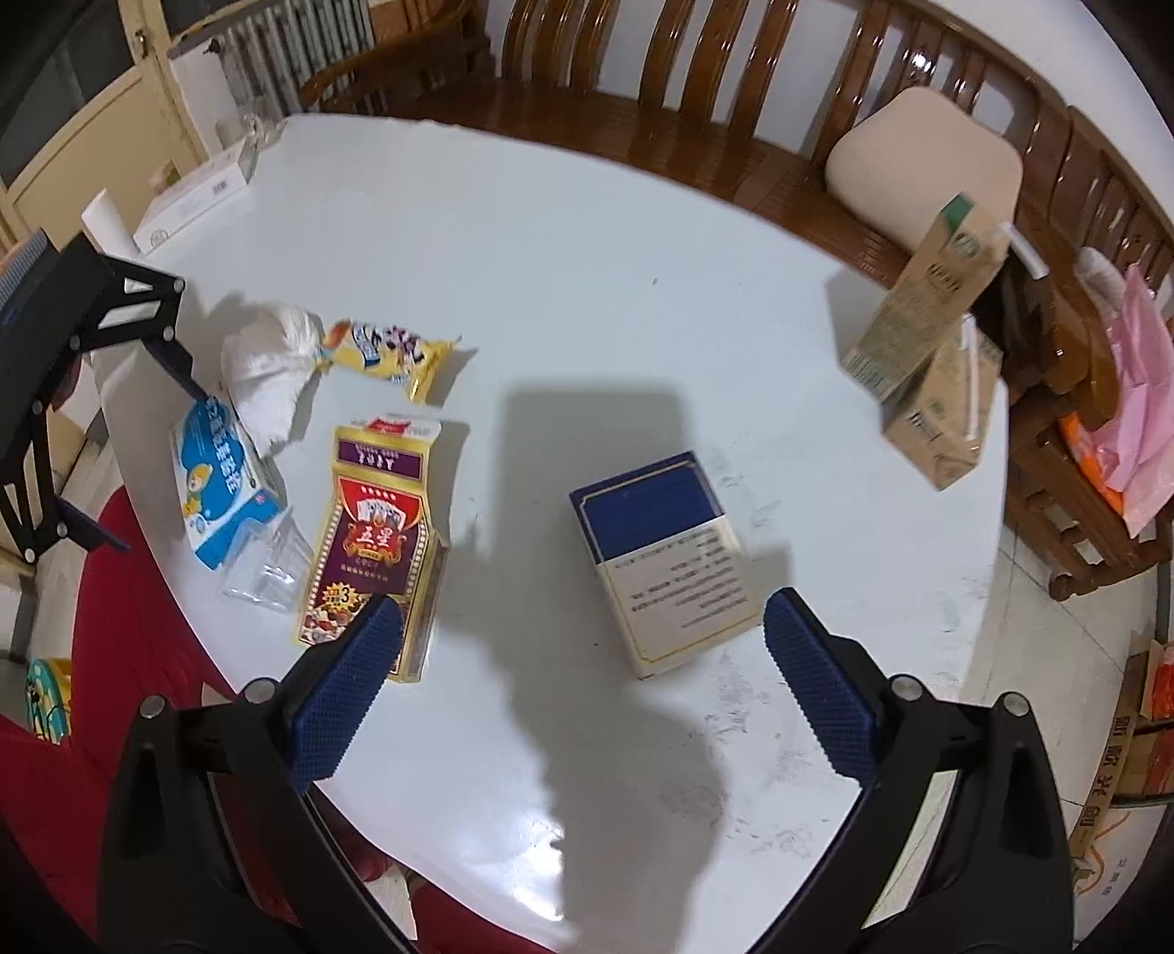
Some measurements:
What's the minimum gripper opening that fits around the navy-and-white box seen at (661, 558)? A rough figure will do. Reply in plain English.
Best guess: 0.06 m.
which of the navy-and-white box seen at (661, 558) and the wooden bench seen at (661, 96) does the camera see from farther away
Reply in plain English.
The farther one is the wooden bench.
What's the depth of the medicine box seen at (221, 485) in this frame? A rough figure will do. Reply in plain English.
It's 0.19 m away.
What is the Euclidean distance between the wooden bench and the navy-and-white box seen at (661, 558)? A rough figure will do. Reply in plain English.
Best guess: 1.19 m.
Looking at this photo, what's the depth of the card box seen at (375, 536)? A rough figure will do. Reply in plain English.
It's 0.18 m away.
